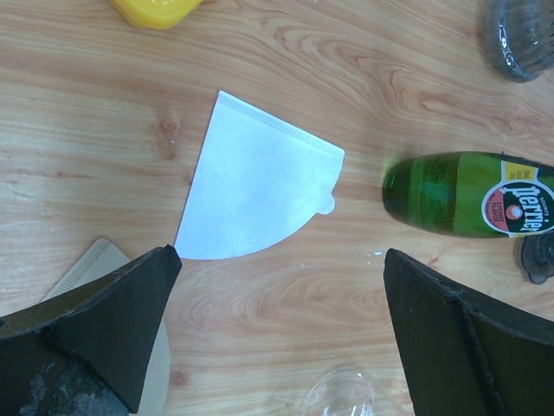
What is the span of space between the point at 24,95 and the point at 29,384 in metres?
0.199

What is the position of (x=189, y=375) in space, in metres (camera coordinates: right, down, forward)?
(-0.063, 0.121, 0.268)

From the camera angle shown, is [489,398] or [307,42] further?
[307,42]

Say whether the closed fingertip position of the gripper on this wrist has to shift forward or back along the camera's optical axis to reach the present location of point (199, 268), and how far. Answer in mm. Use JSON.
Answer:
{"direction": "forward", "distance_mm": 116}

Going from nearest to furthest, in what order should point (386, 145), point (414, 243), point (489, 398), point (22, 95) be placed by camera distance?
1. point (489, 398)
2. point (22, 95)
3. point (386, 145)
4. point (414, 243)

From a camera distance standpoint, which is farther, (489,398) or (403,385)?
(403,385)

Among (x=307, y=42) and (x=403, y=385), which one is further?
(x=403, y=385)

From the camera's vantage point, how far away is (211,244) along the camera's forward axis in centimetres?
26.8

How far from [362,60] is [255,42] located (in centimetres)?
9.9

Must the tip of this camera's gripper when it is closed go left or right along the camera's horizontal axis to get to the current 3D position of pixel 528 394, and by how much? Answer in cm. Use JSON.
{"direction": "right", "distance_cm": 4.4}

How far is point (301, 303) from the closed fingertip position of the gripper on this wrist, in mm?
171

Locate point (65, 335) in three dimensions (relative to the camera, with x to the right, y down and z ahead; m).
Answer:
(-0.043, 0.026, 0.076)

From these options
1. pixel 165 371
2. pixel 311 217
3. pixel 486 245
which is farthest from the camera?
pixel 486 245

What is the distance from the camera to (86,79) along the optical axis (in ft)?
0.734

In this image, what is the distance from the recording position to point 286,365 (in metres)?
0.306

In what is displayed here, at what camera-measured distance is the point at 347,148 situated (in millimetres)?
317

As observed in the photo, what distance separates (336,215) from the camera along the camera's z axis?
0.317 m

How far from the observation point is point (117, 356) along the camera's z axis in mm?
101

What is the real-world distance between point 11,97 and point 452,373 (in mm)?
246

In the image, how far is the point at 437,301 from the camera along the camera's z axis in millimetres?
99

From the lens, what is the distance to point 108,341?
0.312 feet

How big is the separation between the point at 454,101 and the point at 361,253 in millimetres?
184

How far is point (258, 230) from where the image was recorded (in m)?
0.284

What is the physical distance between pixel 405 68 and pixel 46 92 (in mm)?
285

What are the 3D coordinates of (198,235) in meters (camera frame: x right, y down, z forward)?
(-0.055, 0.019, 0.263)

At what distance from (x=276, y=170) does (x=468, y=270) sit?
0.261m

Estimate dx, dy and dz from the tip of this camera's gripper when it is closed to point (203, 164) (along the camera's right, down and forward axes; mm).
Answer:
(-50, -49, 111)
